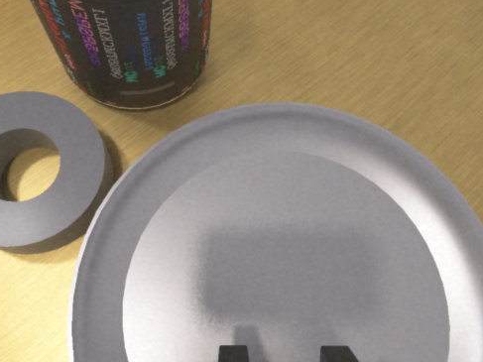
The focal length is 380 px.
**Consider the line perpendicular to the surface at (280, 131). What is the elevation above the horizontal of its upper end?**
About 57 degrees.

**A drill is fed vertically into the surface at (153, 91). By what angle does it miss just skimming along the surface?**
About 0 degrees.

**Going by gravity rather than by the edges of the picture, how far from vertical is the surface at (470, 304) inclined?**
About 59 degrees.

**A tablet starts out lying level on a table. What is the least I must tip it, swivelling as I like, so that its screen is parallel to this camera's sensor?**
About 22 degrees.

